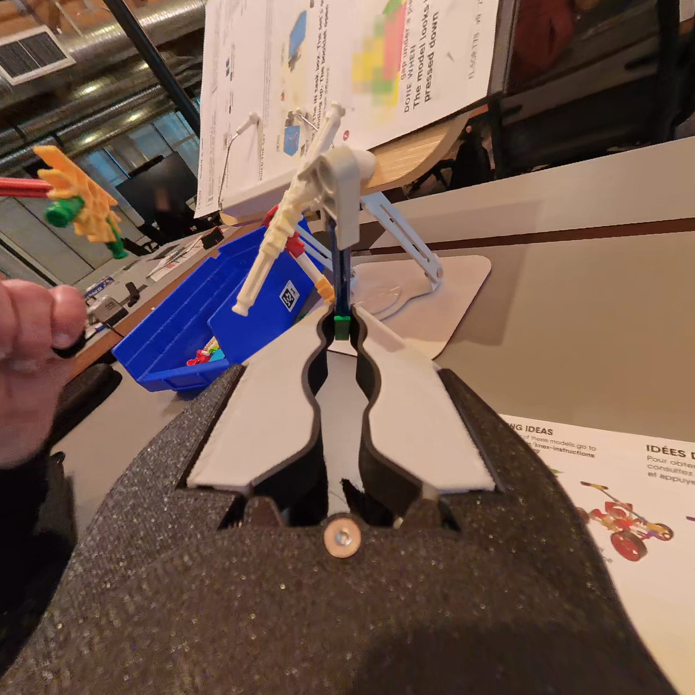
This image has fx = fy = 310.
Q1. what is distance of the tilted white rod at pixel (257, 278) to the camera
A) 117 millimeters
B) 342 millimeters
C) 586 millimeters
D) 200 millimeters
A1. A

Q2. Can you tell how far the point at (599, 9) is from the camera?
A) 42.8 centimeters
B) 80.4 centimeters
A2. B

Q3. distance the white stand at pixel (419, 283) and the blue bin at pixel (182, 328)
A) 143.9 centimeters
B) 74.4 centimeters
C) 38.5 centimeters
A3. C

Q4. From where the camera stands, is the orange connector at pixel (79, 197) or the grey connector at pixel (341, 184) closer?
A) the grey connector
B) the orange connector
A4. A

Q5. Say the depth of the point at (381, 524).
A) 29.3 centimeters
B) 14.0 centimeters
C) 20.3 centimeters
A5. C

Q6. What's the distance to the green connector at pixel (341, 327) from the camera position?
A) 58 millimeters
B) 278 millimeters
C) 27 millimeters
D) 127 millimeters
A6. D

